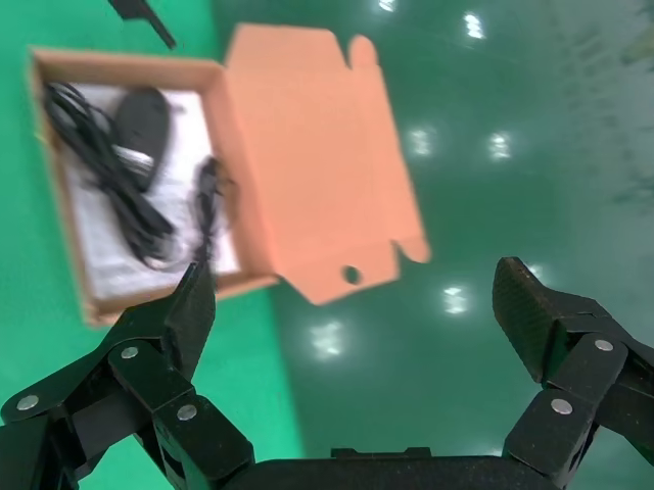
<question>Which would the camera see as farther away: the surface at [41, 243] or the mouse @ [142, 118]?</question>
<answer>The mouse @ [142, 118] lies farther out.</answer>
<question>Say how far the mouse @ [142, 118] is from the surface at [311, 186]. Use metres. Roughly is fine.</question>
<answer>I get 0.19 m.</answer>
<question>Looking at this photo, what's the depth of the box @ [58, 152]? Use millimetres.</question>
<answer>I'd say 408 mm.</answer>
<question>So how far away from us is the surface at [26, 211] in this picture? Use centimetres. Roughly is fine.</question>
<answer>That's 39 cm.</answer>
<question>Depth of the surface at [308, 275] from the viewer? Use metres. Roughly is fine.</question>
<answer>The depth is 0.50 m.</answer>
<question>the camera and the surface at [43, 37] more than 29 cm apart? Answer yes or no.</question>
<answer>yes</answer>
